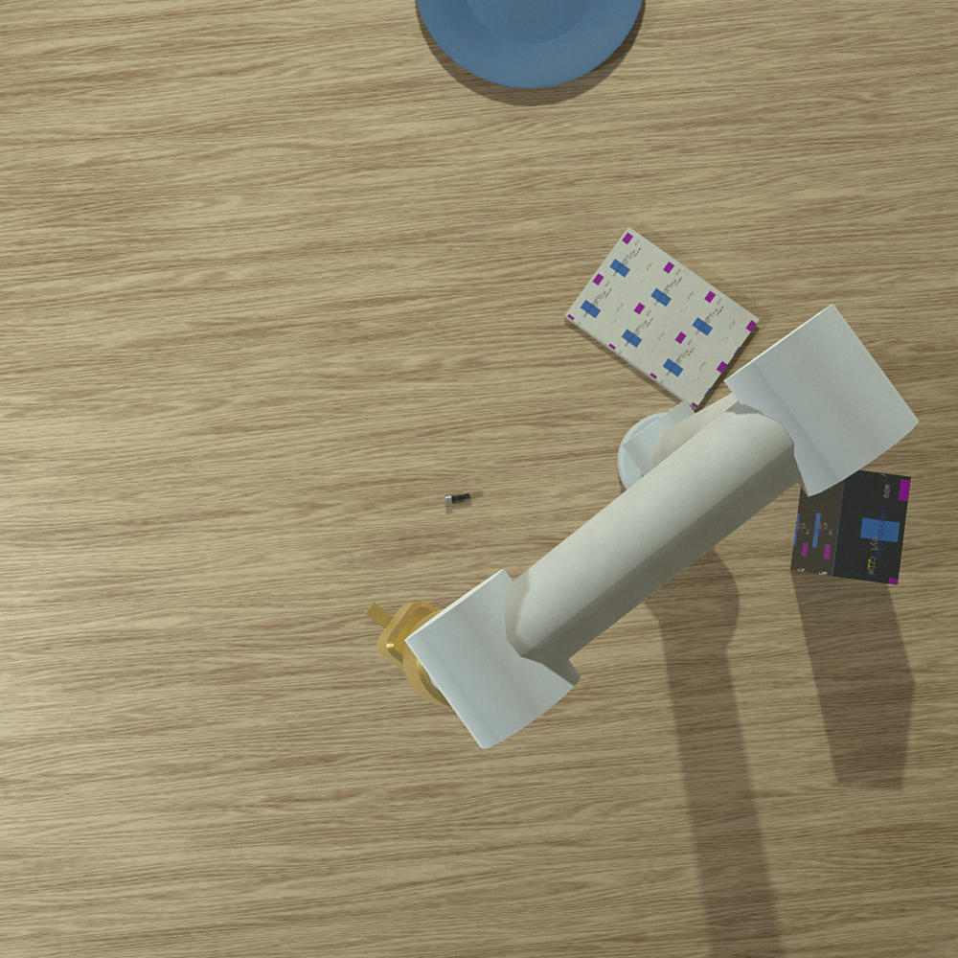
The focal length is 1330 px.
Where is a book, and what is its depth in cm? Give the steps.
Pixel: (661, 318)
Endpoints: (596, 271), (726, 364)
Apparent span = sqrt((726 - 596)^2 + (364 - 271)^2) = 160 px
True span ≈ 17.6 cm
Distance = focal length * true span / apparent span = 1330 * 17.6 / 160 = 146.3 cm
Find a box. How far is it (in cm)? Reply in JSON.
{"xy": [854, 528], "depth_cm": 128.2}
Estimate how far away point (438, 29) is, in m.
1.47
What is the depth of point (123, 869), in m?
1.46
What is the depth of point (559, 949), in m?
1.45
